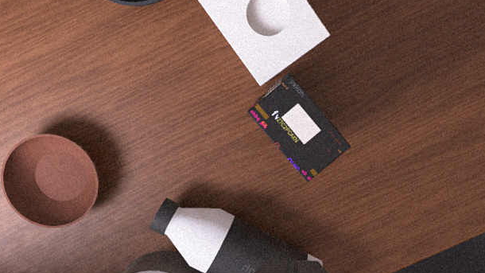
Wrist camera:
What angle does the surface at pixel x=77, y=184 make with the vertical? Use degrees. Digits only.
90
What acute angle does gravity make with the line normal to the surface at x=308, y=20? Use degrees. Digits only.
0
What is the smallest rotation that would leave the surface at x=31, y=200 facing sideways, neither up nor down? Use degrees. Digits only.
44
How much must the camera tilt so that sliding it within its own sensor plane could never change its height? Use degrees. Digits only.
9
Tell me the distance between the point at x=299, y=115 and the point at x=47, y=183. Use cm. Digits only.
26
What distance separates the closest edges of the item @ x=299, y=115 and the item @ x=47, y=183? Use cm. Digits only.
15
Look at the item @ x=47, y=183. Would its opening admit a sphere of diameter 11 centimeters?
no
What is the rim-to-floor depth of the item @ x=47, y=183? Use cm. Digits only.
2
